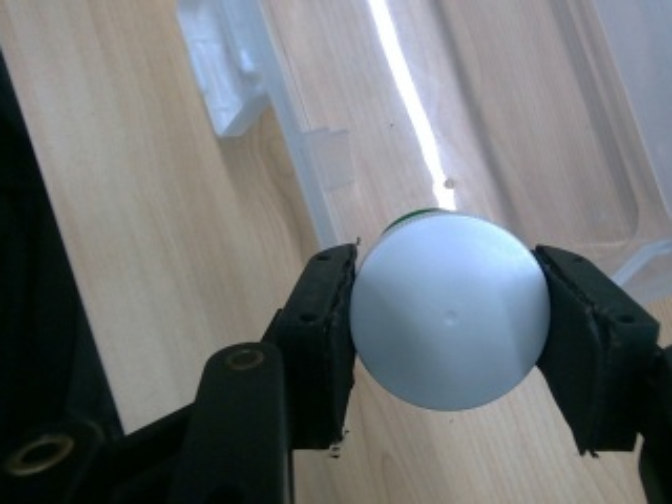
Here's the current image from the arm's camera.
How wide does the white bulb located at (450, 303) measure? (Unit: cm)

3.8

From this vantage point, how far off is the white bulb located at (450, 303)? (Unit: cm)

8.5

